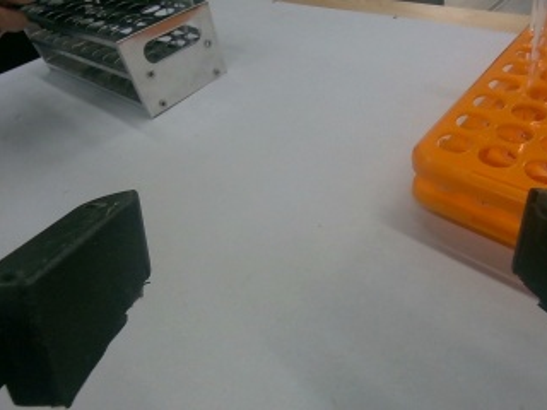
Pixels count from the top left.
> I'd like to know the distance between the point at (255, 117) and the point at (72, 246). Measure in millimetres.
286
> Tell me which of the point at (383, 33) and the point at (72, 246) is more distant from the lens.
point at (383, 33)
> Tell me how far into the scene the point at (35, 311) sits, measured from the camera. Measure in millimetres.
57
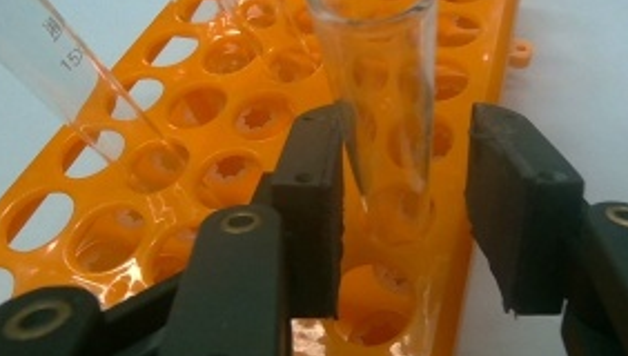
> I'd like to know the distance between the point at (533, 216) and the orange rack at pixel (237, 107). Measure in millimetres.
96
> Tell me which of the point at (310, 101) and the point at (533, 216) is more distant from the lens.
point at (310, 101)
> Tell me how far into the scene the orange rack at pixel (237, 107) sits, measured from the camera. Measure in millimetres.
145
